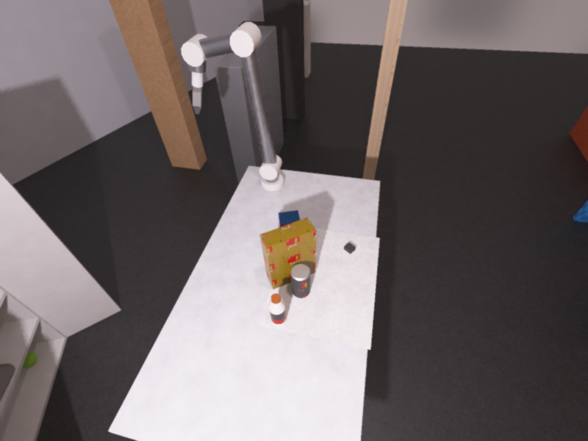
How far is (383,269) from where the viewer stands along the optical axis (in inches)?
79.52

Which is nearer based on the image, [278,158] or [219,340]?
[219,340]

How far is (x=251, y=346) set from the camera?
3.331 ft

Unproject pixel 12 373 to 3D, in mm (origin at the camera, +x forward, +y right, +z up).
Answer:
(1401, -1227, -669)

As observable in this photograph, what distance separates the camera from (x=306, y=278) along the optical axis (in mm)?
1042

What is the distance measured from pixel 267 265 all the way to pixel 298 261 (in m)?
0.106

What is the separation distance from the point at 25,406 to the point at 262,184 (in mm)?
1556

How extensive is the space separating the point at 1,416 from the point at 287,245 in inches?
54.84

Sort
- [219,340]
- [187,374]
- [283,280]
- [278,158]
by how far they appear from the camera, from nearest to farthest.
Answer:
[187,374] < [219,340] < [283,280] < [278,158]

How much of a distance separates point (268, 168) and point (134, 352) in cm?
122.4

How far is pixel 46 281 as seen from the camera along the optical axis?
1.508 meters

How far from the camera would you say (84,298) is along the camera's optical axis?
66.43 inches

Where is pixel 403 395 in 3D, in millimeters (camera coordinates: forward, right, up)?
(1526, 519, -833)

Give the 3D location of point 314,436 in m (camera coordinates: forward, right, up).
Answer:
(0.845, 0.055, -0.570)

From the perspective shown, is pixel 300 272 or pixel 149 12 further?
pixel 149 12

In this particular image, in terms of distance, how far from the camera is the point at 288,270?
110.9cm

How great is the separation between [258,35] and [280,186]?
2.072 feet

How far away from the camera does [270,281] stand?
114.9cm

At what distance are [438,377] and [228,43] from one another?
172.8cm

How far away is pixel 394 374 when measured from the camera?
1592 millimetres

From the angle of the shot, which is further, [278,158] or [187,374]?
[278,158]

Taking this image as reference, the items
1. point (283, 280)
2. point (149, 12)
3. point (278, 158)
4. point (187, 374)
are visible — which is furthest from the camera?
point (149, 12)

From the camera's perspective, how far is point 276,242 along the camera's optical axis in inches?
39.09
